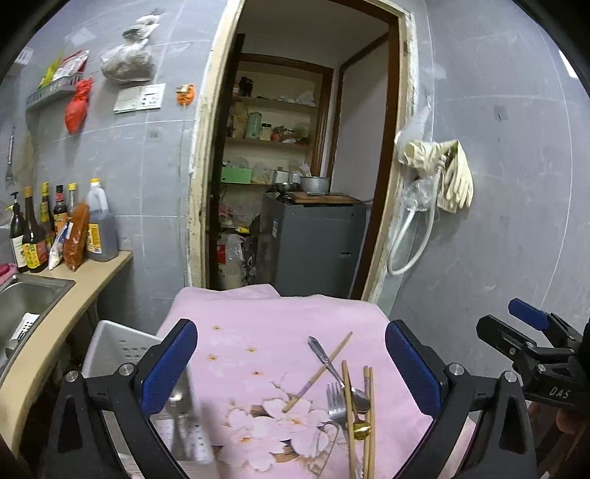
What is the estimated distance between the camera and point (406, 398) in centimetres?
27.8

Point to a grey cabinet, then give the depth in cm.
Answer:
(310, 243), 116.7 cm

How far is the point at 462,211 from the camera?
0.592m

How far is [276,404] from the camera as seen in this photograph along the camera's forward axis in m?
0.264

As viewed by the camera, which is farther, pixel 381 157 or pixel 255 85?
pixel 255 85

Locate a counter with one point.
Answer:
(74, 295)

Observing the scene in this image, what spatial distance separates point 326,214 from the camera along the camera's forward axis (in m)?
1.141

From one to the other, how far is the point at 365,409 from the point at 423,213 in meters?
0.717

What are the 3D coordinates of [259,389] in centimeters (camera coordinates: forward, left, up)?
(28.3, 4.6, -19.0)

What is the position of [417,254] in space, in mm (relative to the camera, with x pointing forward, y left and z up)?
(763, -476, 8)

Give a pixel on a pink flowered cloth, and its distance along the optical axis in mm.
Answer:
[266,324], 411 mm

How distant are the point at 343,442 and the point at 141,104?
0.899 meters

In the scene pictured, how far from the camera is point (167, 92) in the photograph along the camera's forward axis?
18.34 inches

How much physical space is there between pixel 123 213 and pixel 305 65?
1.877 metres

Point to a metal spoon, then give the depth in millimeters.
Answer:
[360, 400], 274 millimeters

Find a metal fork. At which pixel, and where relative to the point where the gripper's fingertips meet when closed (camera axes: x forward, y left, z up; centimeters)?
(336, 400), offset (14.8, -6.5, -17.4)

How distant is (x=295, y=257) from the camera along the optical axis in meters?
1.168

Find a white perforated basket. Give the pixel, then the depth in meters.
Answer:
(111, 346), 0.134 meters

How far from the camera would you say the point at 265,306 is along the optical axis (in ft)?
1.496

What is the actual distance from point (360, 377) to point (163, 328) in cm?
35.9

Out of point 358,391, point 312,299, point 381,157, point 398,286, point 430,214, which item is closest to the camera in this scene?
point 358,391

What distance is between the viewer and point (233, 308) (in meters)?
0.431

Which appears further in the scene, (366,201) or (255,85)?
(255,85)
